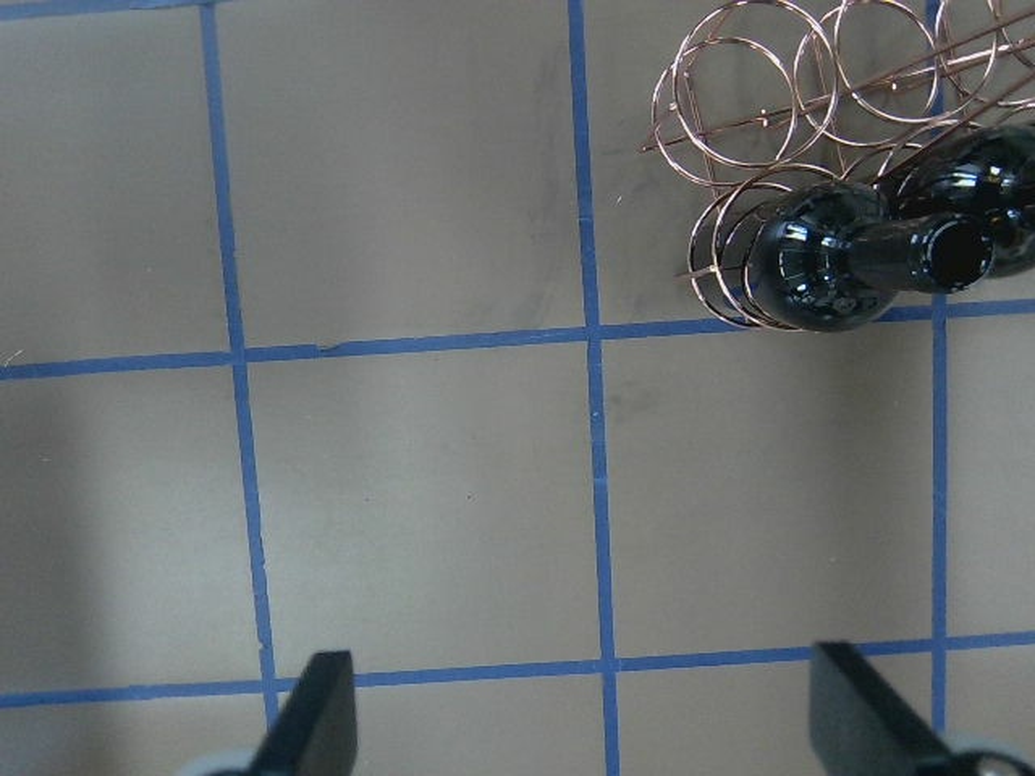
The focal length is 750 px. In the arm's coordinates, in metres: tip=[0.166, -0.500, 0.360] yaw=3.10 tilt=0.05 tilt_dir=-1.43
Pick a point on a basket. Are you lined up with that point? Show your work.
Basket: pixel (759, 97)
Going straight down, the gripper lands at: (544, 447)
Gap right in the picture ≈ 0.147 m
Gap up in the picture ≈ 0.231 m
Picture right, in the arm's axes = (cos(yaw), sin(yaw)) = (cos(3.10), sin(3.10)) = (-0.999, 0.042)
Picture up, in the arm's axes = (-sin(yaw), cos(yaw)) = (-0.042, -0.999)
Move = gap right * picture right + gap up * picture up = 0.147 * (-0.999, 0.042) + 0.231 * (-0.042, -0.999) = (-0.157, -0.225) m
Target = tip + move = (0.166, -0.500) + (-0.157, -0.225) = (0.009, -0.725) m
Distance to move = sqrt((-0.157)^2 + (-0.225)^2) = 0.274 m
Lined up (within 0.02 m)? 0.274 >= 0.02, so no
